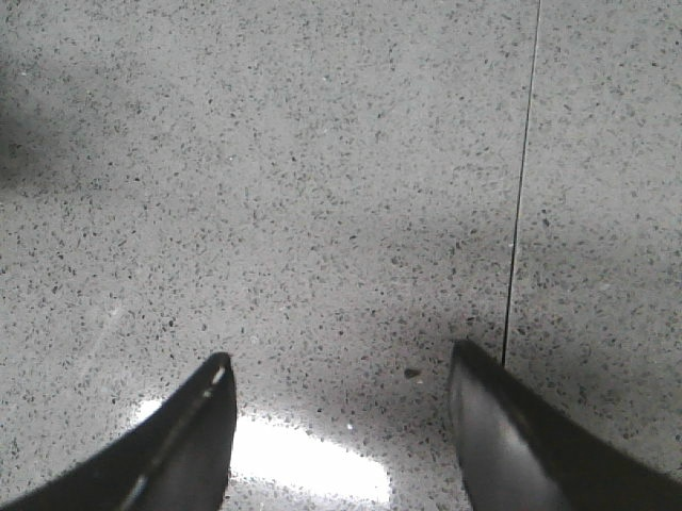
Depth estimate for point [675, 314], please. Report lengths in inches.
9.6 inches

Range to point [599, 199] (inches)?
10.3 inches

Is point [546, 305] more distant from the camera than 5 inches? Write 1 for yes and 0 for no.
1

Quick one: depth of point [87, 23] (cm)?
32.1 centimeters

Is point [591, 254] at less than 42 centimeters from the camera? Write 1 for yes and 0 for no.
1

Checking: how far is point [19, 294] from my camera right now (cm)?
28.5 centimeters

